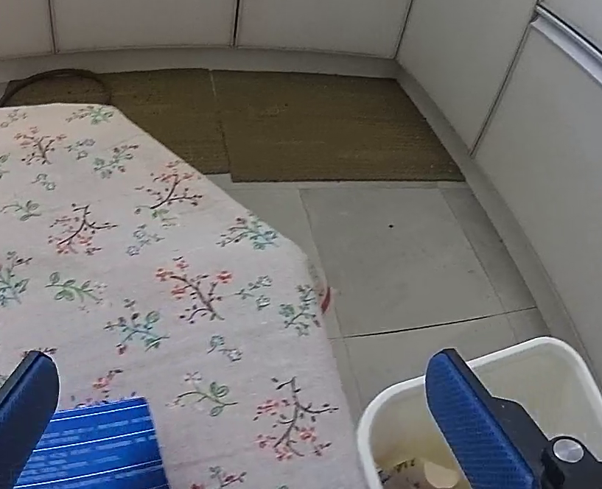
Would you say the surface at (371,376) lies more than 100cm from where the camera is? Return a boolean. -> false
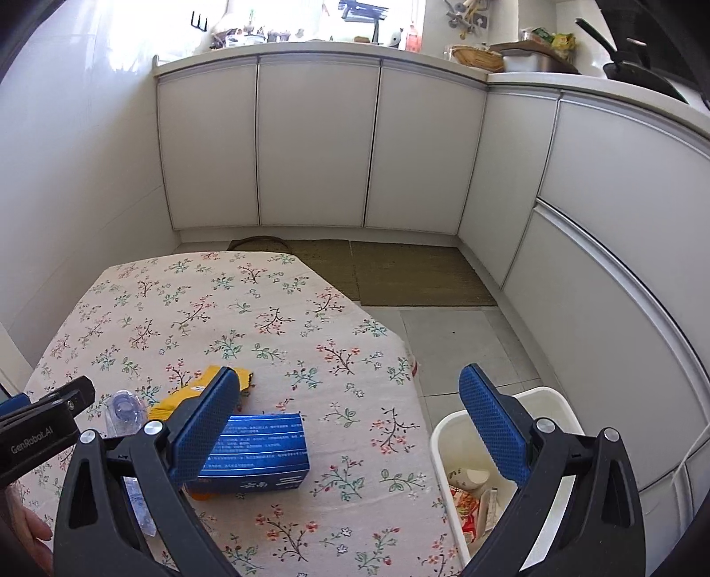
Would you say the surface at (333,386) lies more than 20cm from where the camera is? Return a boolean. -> true
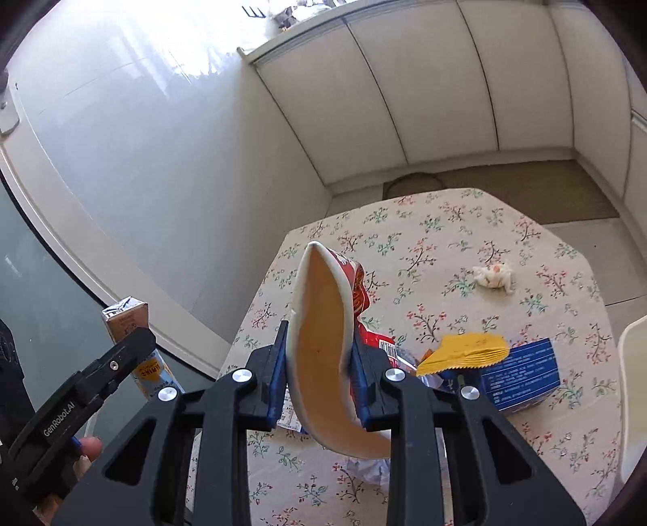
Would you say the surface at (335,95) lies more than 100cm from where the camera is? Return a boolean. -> false
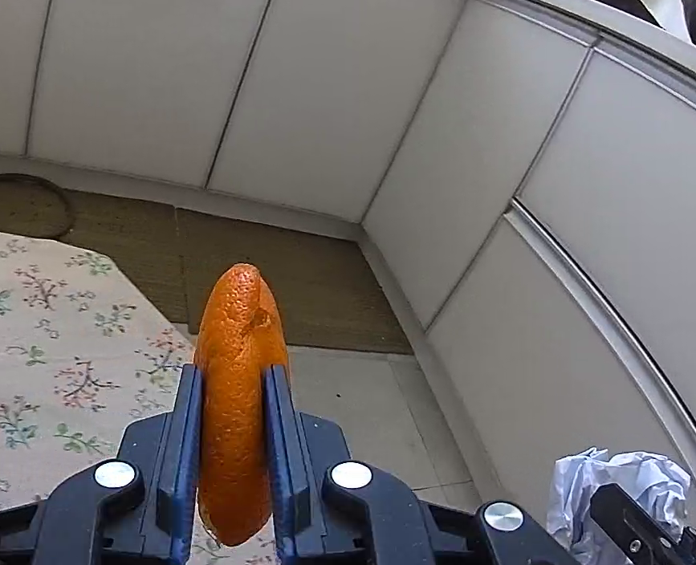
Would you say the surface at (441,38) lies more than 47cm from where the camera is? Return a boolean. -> true
